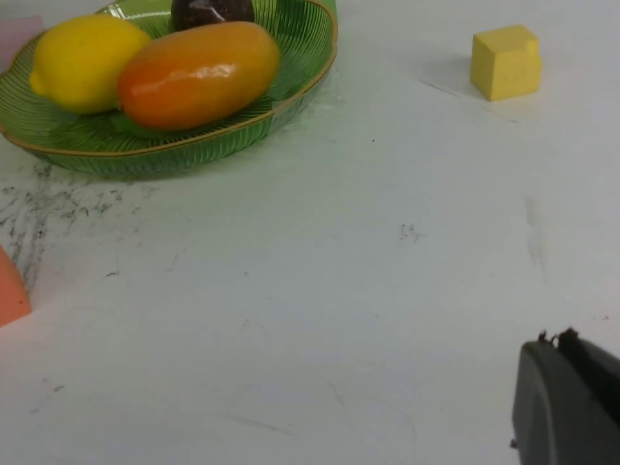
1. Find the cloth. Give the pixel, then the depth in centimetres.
I can't see the cloth here.
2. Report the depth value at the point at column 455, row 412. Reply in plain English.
The point at column 455, row 412 appears at a camera distance of 24 centimetres.
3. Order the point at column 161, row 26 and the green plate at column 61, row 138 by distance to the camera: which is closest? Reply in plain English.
In the comparison between the point at column 161, row 26 and the green plate at column 61, row 138, the closer to the camera is the green plate at column 61, row 138.
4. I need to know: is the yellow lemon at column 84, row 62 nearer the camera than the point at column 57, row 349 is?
no
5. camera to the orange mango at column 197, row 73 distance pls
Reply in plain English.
The range from the camera to the orange mango at column 197, row 73 is 36 centimetres.
